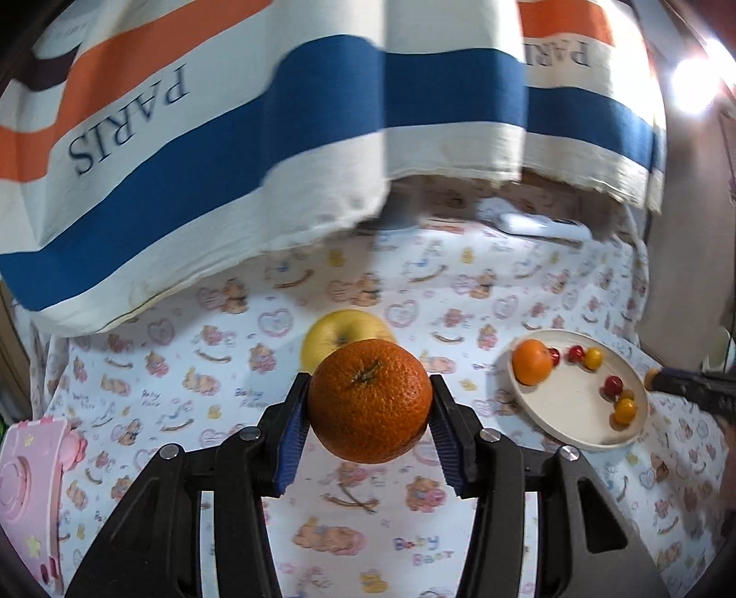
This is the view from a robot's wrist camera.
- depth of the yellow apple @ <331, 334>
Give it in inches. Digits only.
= 9.4
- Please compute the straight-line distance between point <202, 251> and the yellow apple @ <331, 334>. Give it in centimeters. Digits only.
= 12.6
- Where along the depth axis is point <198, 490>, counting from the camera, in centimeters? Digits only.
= 5.8
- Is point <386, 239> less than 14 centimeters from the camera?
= no
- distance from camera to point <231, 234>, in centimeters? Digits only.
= 18.0
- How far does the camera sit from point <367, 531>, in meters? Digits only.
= 0.151
